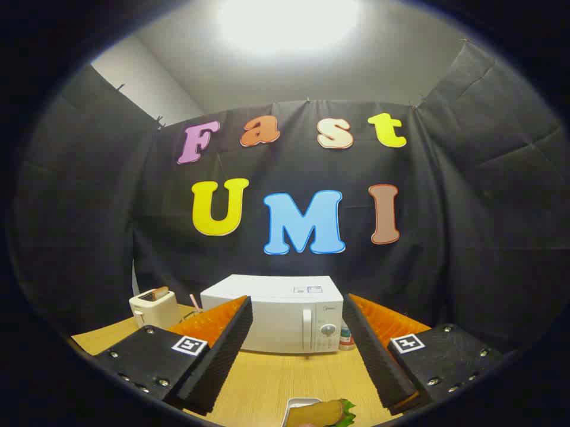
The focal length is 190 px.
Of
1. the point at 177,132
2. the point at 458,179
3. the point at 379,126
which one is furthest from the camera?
the point at 177,132

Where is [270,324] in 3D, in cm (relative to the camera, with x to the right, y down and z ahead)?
(-4.3, 32.5, 42.1)

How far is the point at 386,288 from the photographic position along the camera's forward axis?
2.351 ft

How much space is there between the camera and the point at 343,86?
1534mm

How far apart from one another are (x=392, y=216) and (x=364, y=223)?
13.5 centimetres

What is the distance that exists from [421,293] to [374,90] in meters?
2.101

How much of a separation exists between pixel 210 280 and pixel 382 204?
0.882 meters

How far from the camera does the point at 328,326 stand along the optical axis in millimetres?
409

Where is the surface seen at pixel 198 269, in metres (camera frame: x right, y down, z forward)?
(-0.419, 0.301, 0.834)

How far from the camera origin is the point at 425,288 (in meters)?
0.641

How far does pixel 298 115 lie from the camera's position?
95.0 cm

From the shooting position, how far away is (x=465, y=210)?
0.578 metres

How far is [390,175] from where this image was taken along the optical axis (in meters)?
0.803

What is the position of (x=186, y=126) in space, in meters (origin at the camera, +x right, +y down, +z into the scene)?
(-0.658, -0.664, 1.045)

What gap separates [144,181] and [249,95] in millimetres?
1687

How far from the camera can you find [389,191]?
0.783m

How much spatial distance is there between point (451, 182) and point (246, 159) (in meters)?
1.007

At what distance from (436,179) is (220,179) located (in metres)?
1.061

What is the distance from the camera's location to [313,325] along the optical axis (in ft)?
1.371

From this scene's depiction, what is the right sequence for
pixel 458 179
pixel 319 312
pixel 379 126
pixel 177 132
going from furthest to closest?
pixel 177 132 → pixel 379 126 → pixel 458 179 → pixel 319 312

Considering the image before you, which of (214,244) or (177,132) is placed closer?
(214,244)

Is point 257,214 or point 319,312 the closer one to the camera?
point 319,312

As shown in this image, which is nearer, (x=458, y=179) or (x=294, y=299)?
(x=294, y=299)
